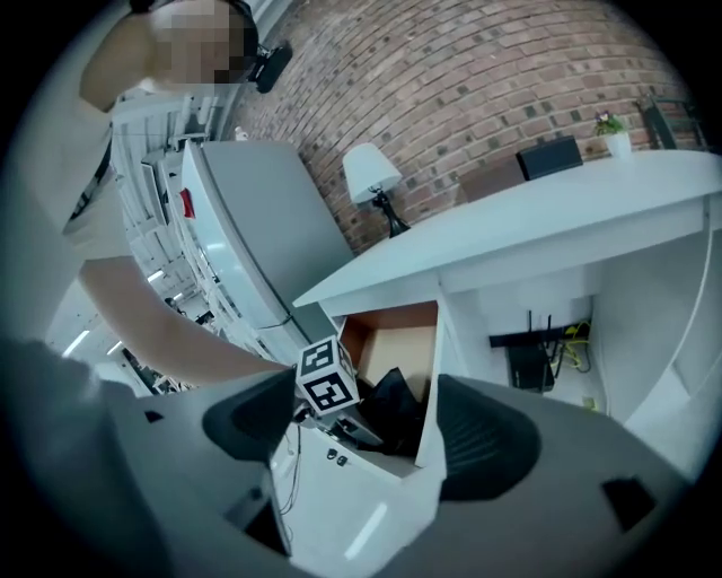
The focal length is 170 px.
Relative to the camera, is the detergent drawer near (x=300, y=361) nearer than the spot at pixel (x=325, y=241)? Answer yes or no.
no detergent drawer visible
What depth does the camera see the spot at pixel (x=370, y=287) at?
approx. 32.6 cm
Do you have the drawer in sight? Answer yes or no.
yes
